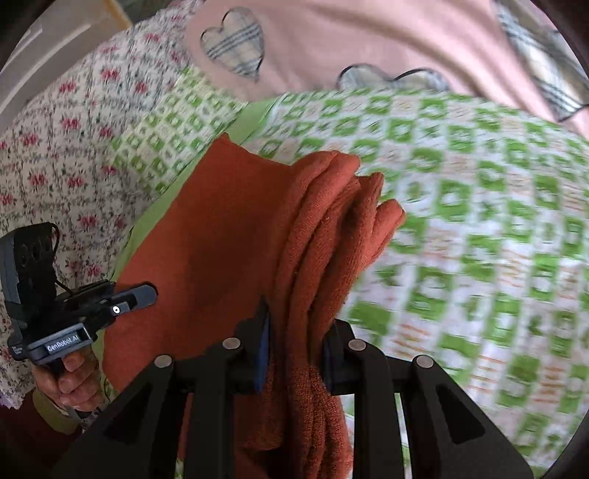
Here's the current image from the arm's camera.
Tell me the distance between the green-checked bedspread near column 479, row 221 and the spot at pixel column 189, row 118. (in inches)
24.4 in
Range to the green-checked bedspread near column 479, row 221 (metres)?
0.160 m
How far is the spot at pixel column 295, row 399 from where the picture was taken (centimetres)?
7.8 cm
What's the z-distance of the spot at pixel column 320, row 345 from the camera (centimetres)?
8.9 cm
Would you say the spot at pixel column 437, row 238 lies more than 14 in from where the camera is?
nope
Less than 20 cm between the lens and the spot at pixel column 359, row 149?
nope
